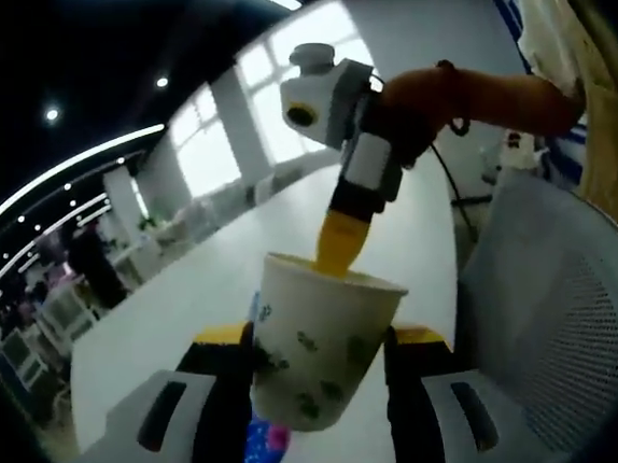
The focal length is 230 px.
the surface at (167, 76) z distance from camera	2.5m
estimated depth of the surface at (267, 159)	3.0m
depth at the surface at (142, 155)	4.8m
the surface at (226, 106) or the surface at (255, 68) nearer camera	the surface at (255, 68)
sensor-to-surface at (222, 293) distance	0.6m
